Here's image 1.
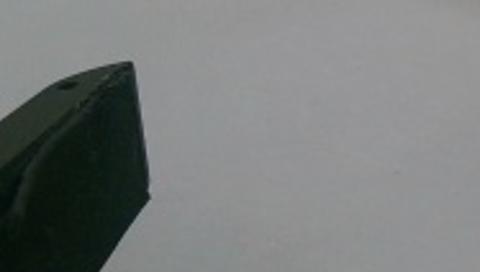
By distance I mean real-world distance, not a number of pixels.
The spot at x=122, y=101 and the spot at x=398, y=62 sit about 19.3 centimeters from each other.
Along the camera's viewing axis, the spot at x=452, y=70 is 24.9 centimeters out.
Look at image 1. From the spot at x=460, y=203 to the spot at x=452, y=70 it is 8.4 centimeters.
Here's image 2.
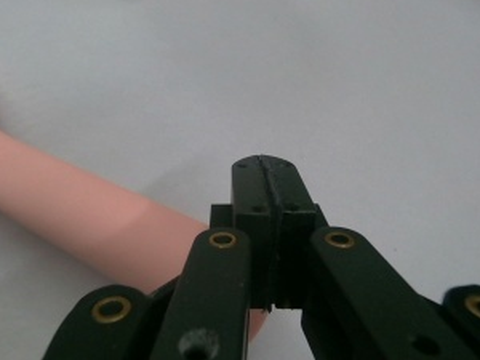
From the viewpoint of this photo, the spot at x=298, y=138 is 17.3 centimeters away.
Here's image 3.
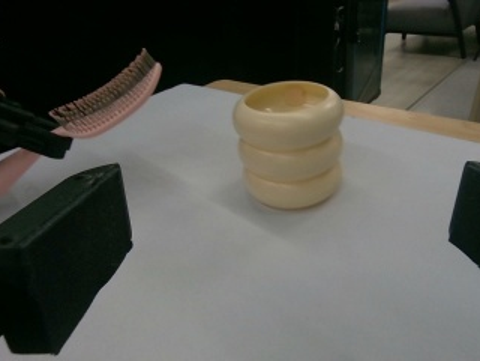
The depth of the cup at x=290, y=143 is 27.4 centimeters.
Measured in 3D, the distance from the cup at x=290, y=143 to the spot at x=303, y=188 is 5.0 centimeters.
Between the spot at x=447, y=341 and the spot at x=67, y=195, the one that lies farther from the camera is the spot at x=447, y=341.
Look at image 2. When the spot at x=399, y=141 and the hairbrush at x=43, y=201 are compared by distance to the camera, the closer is the hairbrush at x=43, y=201.
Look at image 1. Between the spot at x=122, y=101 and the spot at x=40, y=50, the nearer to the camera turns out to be the spot at x=122, y=101.
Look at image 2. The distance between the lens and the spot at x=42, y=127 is 13.5 centimeters.
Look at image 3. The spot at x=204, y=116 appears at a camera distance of 54.4 centimeters.
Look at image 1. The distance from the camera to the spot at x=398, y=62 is 25.5 centimeters.
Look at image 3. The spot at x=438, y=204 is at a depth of 28.9 centimeters.
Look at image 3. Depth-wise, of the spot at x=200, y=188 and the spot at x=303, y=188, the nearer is the spot at x=303, y=188.
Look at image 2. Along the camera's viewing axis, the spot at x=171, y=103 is 16.1 centimeters out.
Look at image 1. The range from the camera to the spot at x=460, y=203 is 19.0 centimeters.
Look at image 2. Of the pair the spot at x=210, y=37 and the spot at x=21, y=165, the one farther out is the spot at x=210, y=37.
